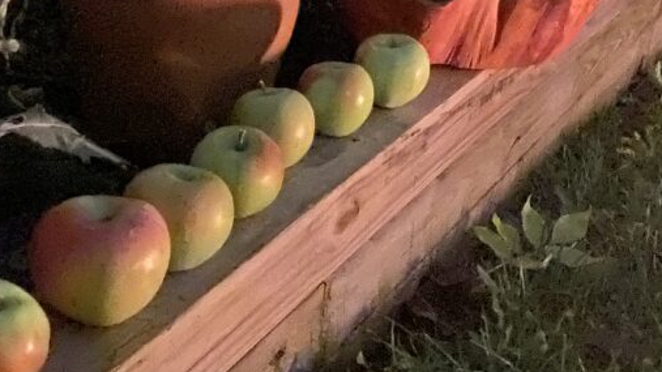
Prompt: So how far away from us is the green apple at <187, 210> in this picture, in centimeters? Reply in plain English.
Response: The z-distance from the camera to the green apple at <187, 210> is 122.4 centimeters.

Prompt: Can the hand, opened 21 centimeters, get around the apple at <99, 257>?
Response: yes

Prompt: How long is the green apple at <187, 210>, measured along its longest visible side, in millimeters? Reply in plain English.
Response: Measured end to end, the green apple at <187, 210> is approximately 79 millimeters.

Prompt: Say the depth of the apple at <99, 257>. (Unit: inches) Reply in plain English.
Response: In camera coordinates, the apple at <99, 257> has a depth of 45.7 inches.

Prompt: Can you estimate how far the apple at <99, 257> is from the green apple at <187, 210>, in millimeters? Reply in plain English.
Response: Taking depth into account, the green apple at <187, 210> and the apple at <99, 257> are 87 millimeters apart.

